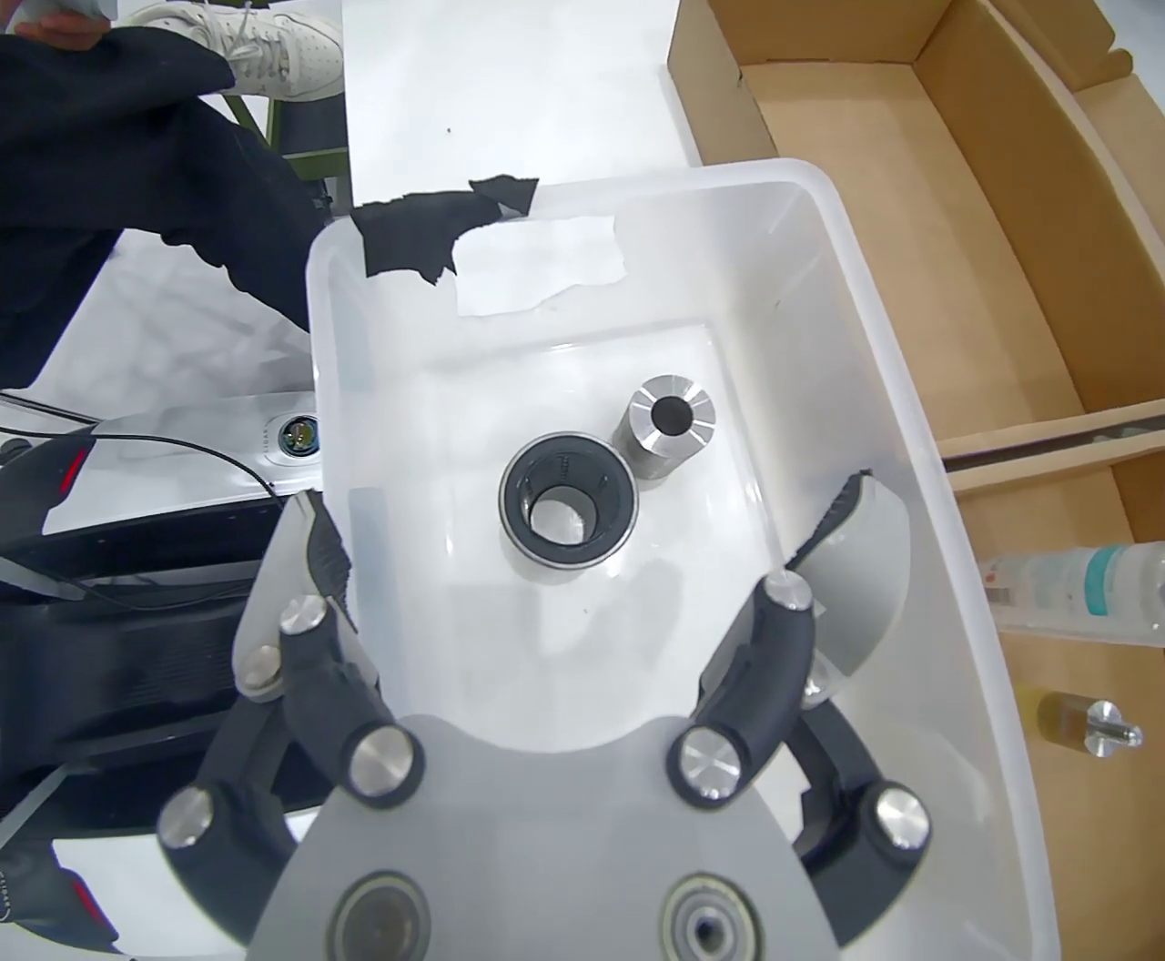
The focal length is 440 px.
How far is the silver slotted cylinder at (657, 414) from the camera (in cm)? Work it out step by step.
Physical span ~ 3.7 cm
Edges: (638, 388), (688, 458)
Span in pixels = sqrt((688 - 638)**2 + (458 - 388)**2) = 86 px
Distance = focal length * physical span / span in pixels = 440 * 3.7 / 86 = 18.9 cm
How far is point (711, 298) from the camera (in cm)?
23.3
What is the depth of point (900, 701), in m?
0.156
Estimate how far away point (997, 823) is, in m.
0.117
